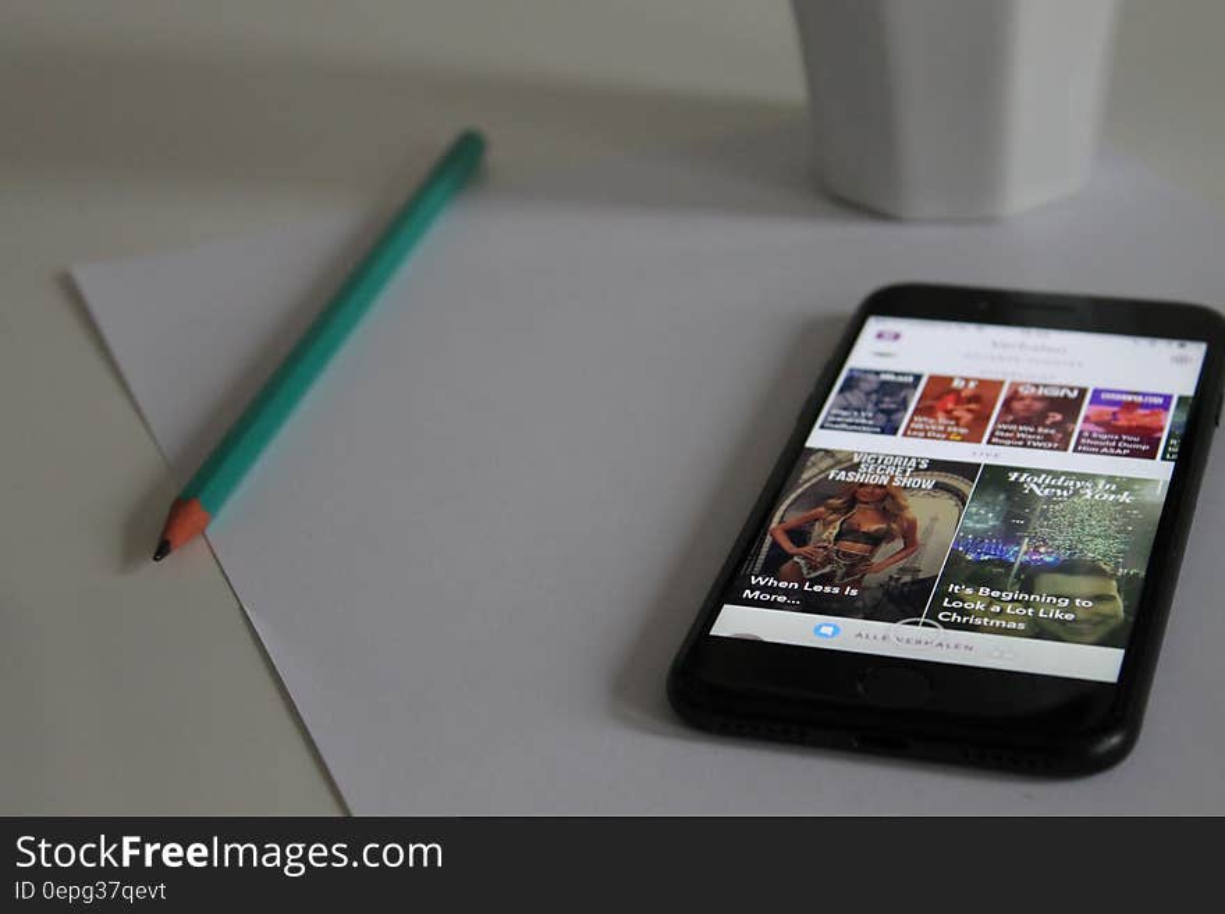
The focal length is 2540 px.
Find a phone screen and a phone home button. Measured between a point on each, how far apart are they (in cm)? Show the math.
Phone screen: at (973, 500), depth ≈ 38.8 cm
Phone home button: at (895, 687), depth ≈ 35.8 cm
Difference in the image plane ≈ 3.0 cm
Depth difference = 38.8 − 35.8 = 3.0 cm
Straight-line distance = √(difference in the image plane² + depth difference²) = √(3.0² + 3.0²) = 4.2 cm
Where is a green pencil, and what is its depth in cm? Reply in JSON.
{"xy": [316, 348], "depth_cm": 45.3}
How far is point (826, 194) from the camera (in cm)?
49.0
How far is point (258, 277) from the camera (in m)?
0.491
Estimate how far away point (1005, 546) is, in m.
0.378
